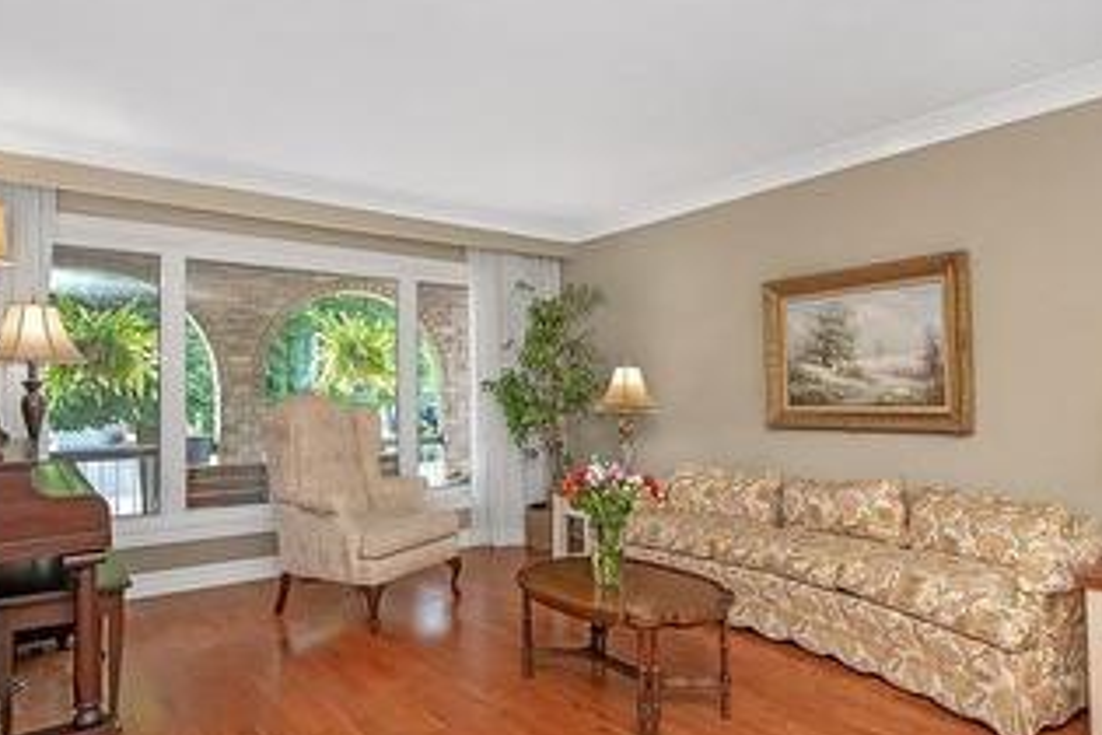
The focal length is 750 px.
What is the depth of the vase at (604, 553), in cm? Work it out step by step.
Endpoints: (609, 524), (604, 589)
Real span ≈ 25.2 cm
Span in the image = √((609 - 604)² + (589 - 524)²) = 65 px
Depth = focal length · real span / span in the image = 750 · 25.2 / 65 = 290.8 cm
